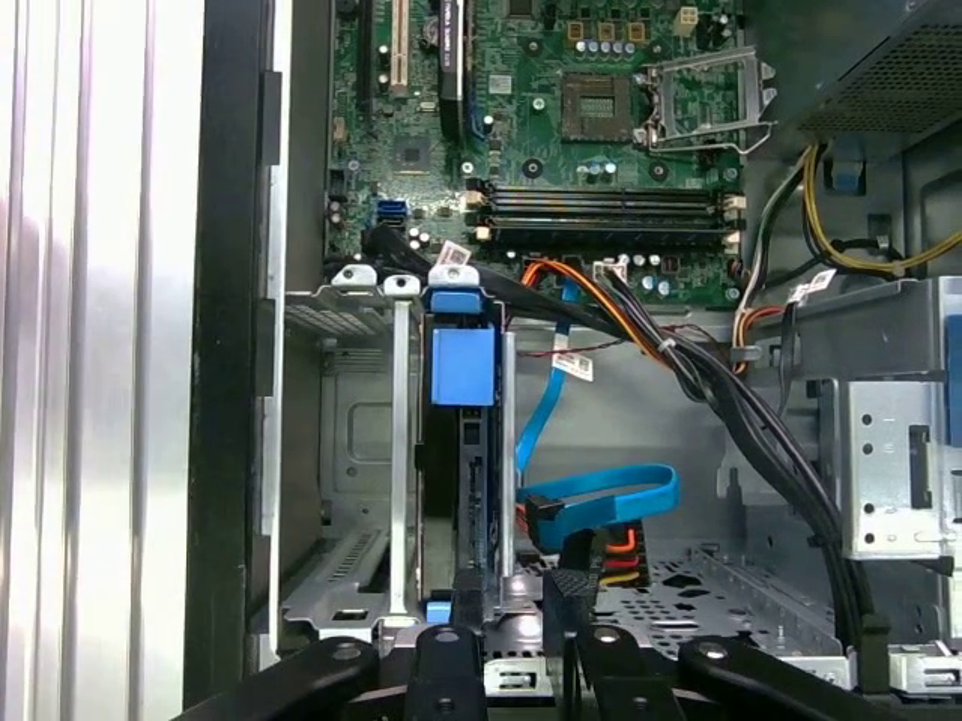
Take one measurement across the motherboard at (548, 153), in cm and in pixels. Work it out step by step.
Actual size ≈ 24.1 cm
Opposite edges: (331, 153), (738, 153)
Apparent size = 738 - 331 = 407 px
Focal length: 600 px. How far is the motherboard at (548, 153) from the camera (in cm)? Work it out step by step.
Depth = focal length * actual size / apparent size = 600 * 24.1 / 407 = 35.5 cm
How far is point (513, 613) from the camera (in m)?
0.205
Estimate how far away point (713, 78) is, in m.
0.356
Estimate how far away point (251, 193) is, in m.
0.188
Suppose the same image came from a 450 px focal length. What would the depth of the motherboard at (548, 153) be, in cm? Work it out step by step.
Depth = focal length * actual size / apparent size = 450 * 24.1 / 407 = 26.6 cm
